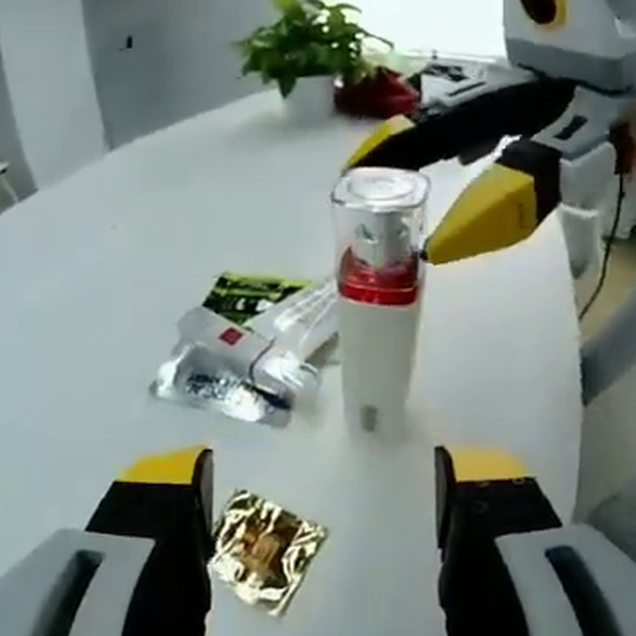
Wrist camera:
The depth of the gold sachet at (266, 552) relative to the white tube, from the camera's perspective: closer.
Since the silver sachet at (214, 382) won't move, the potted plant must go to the left in the image to meet it.
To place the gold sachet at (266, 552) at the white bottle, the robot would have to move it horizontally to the right in the image.
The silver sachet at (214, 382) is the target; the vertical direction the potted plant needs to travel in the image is down.
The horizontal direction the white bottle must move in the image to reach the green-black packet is left.
